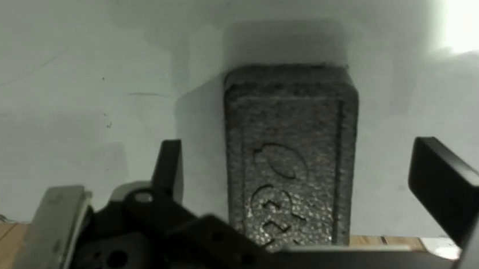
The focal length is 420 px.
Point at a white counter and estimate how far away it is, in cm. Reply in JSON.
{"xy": [57, 47], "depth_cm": 19.4}
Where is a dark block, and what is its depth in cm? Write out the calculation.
Pixel: (290, 133)
Edges: (226, 157), (354, 157)
Apparent size = 354 - 226 = 128 px
Actual size ≈ 5.1 cm
Distance = focal length × actual size / apparent size = 420 × 5.1 / 128 = 16.7 cm
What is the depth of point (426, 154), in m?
0.150
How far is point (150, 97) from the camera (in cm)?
19.3
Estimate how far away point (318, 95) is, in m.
0.160
